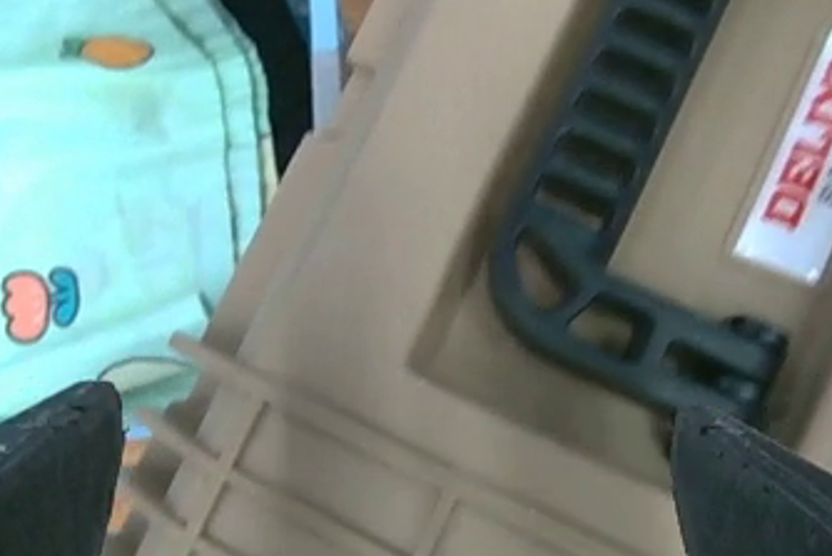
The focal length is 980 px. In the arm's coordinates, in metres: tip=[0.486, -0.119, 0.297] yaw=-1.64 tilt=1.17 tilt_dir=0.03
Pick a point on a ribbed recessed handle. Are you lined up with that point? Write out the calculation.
Ribbed recessed handle: pixel (628, 51)
Spot straight below the gripper: (459, 465)
Offset right in the picture: about 0.040 m
Offset up in the picture: about 0.091 m
Picture right, in the arm's axes = (cos(yaw), sin(yaw)) = (cos(-1.64), sin(-1.64)) = (-0.069, -0.998)
Picture up, in the arm's axes = (-sin(yaw), cos(yaw)) = (0.998, -0.069)
Move = offset right * picture right + offset up * picture up = 0.040 * (-0.069, -0.998) + 0.091 * (0.998, -0.069) = (0.088, -0.046) m
Goal = tip + move = (0.486, -0.119) + (0.088, -0.046) = (0.574, -0.165) m
Distance to move = sqrt(0.088^2 + (-0.046)^2) = 0.099 m
Lined up (within 0.02 m)? 0.099 >= 0.02, so no
